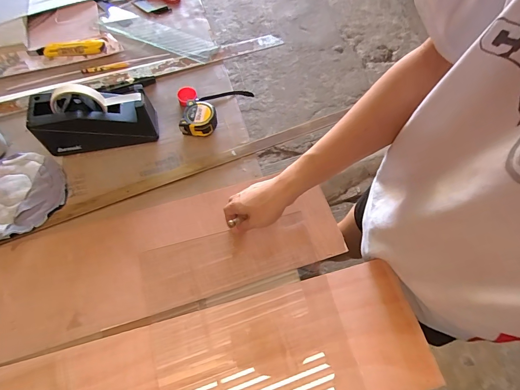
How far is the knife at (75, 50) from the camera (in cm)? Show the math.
Edge pixels: (37, 52), (105, 45)
Physical span across the view ≈ 15.5 cm
Span in the image = √((105 - 37)² + (52 - 45)²) = 68 px
Focal length ≈ 320 px
Distance from the camera = focal length × physical span / span in the image = 320 × 15.5 / 68 = 72.9 cm
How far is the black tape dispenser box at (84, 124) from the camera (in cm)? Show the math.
Edge pixels: (26, 126), (153, 107)
Physical span across the view ≈ 23.8 cm
Span in the image = √((153 - 26)² + (126 - 107)²) = 128 px
Distance from the camera = focal length × physical span / span in the image = 320 × 23.8 / 128 = 59.5 cm
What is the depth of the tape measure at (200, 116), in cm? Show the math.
Edge pixels: (179, 122), (217, 121)
Physical span across the view ≈ 7.6 cm
Span in the image = √((217 - 179)² + (122 - 121)²) = 38 px
Distance from the camera = focal length × physical span / span in the image = 320 × 7.6 / 38 = 64.0 cm
